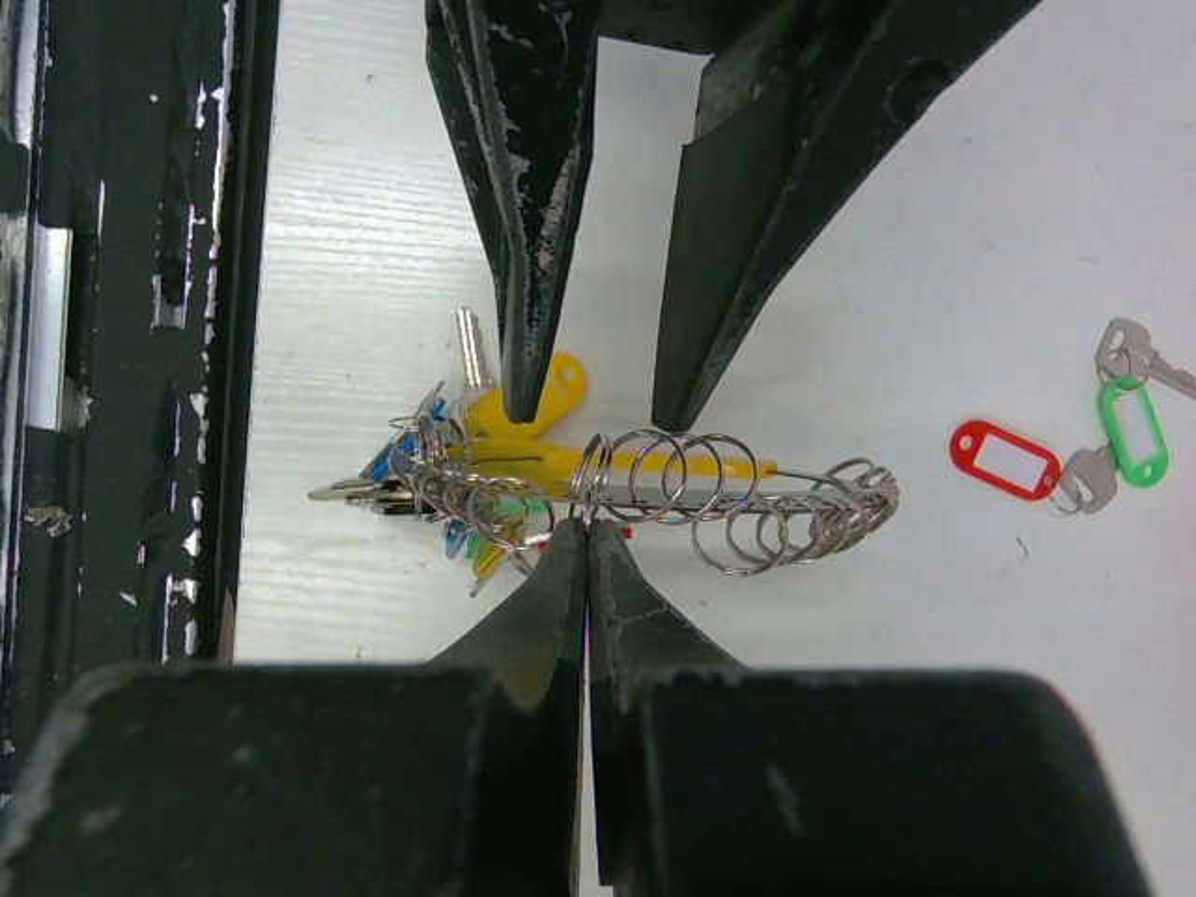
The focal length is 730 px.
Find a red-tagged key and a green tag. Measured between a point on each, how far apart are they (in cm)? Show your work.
Red-tagged key: pixel (1002, 458), depth ≈ 29.2 cm
Green tag: pixel (1127, 412), depth ≈ 29.8 cm
Difference in the image plane ≈ 5.9 cm
Depth difference = 29.8 - 29.2 = 0.6 cm
Total distance = √(difference in the image plane² + depth difference²) = √(5.9² + 0.6²) = 5.9 cm
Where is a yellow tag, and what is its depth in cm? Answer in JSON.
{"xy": [563, 393], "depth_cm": 26.6}
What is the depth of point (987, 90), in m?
0.289
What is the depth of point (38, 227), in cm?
24.5
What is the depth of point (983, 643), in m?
0.295
